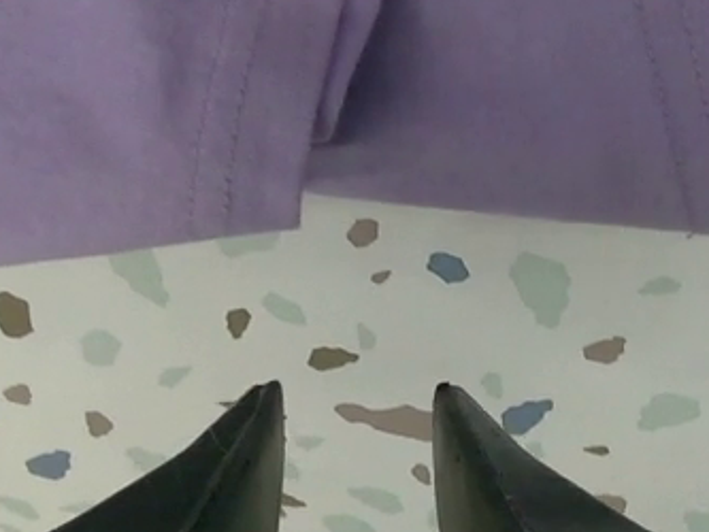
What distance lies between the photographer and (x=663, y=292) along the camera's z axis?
0.183 meters

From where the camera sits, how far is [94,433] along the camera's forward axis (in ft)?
0.806

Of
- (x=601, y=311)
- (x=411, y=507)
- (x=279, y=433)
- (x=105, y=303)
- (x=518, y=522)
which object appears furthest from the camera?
(x=411, y=507)

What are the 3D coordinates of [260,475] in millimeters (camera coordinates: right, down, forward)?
(-13, 29, 113)

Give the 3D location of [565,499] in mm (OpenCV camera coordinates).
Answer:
(23, 26, 92)

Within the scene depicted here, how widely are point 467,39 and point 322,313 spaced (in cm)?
7.6

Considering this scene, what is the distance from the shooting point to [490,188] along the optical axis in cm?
17.5

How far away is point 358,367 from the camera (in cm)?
21.2

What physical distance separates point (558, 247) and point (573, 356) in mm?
31

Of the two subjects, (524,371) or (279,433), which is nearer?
(279,433)

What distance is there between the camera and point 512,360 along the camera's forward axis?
20.2 cm

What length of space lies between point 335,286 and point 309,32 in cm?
6.1

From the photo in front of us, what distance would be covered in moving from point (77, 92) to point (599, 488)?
0.534ft

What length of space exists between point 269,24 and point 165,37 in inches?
0.83

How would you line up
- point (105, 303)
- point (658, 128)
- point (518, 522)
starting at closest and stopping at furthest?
point (518, 522) → point (658, 128) → point (105, 303)

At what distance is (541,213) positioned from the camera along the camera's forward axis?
0.580ft

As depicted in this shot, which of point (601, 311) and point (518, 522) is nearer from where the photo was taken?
point (518, 522)

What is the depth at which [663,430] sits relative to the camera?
0.677ft

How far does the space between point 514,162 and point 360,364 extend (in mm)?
68

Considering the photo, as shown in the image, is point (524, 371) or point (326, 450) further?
point (326, 450)

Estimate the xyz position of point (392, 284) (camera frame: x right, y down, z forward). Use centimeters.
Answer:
(0.9, 0.4, 19.5)

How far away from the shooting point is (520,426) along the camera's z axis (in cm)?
21.4

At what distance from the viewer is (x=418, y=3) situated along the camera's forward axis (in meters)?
0.157
